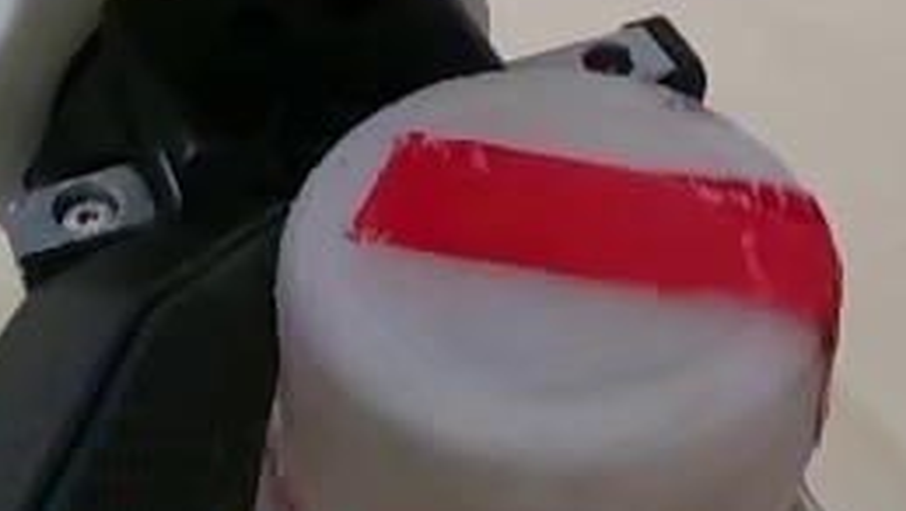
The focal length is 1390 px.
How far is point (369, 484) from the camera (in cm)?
9.5
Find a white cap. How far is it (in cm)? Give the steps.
Location: (536, 460)
Edges: (285, 362), (827, 362)
Span in the image = 827 - 285 = 542 px
Physical span: about 3.8 cm
Depth = focal length * physical span / span in the image = 1390 * 3.8 / 542 = 9.7 cm
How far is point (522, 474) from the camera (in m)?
0.09
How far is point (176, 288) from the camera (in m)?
0.08
